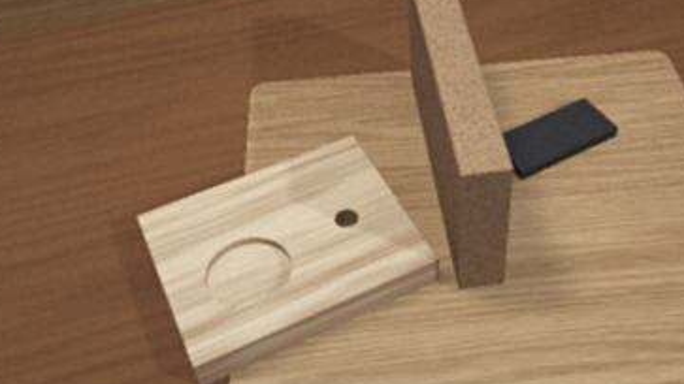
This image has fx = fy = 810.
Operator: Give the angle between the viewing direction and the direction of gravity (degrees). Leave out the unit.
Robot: 43
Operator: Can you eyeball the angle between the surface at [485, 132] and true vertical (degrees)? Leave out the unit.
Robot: 90
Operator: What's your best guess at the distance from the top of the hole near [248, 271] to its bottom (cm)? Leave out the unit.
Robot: 0.6
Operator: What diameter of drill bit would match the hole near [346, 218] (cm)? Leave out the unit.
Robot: 1.3
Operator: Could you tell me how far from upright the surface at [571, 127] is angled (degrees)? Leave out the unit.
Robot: 90
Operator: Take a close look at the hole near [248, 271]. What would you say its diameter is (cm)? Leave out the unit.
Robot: 4.4
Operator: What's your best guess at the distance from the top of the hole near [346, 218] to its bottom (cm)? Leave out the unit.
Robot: 1.3
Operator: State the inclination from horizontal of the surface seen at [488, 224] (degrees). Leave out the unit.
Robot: 90
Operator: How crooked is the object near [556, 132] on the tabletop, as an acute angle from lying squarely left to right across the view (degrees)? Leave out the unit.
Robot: 27
